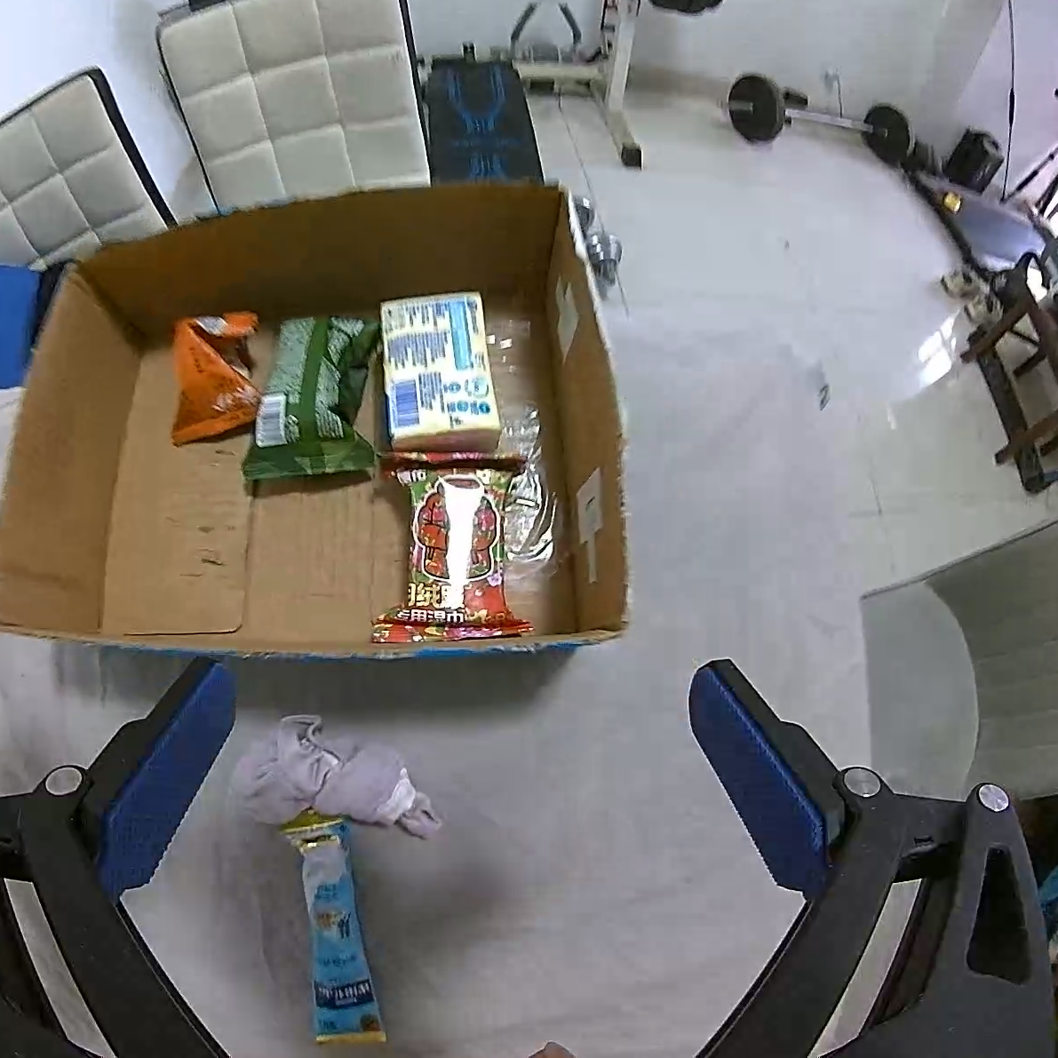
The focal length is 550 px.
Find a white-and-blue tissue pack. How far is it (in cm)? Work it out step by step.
Position in the image: (437, 371)
Edge pixels: (383, 381), (490, 372)
Span in the image = √((490 - 383)² + (381 - 372)²) = 107 px
True span ≈ 5.8 cm
Distance = focal length × true span / span in the image = 550 × 5.8 / 107 = 29.8 cm
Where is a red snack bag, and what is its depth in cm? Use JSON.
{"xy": [457, 546], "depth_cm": 28.0}
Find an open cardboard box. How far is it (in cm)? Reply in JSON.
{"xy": [39, 428], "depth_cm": 25.6}
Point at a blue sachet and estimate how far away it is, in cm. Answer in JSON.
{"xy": [339, 934], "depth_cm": 23.0}
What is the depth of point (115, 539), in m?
0.319
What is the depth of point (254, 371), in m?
0.348
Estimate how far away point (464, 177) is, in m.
1.146
